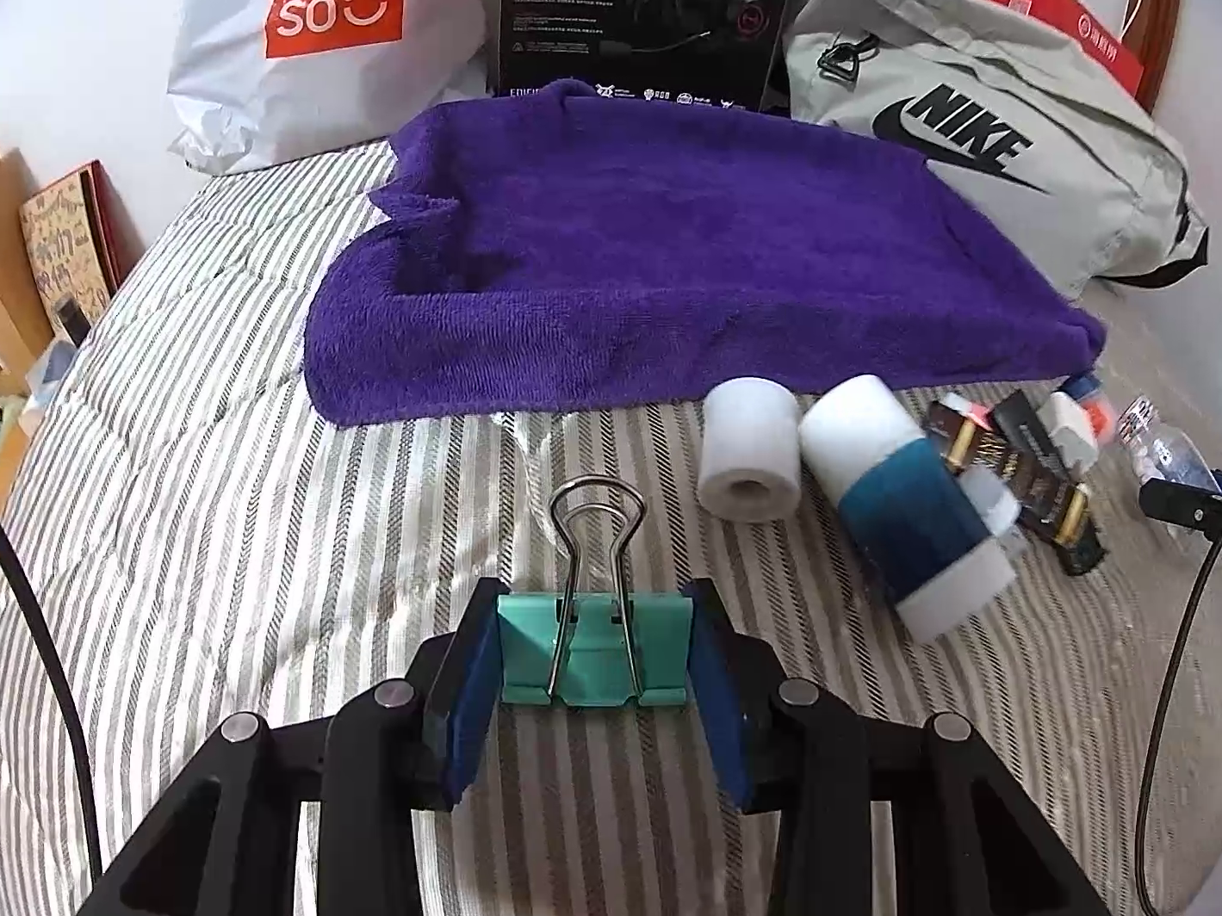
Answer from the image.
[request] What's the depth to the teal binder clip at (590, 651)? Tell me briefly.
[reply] I'd say 10.6 cm.
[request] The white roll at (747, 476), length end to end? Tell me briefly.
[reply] I'd say 4.1 cm.
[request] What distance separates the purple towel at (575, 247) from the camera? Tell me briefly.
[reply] It's 21.2 cm away.
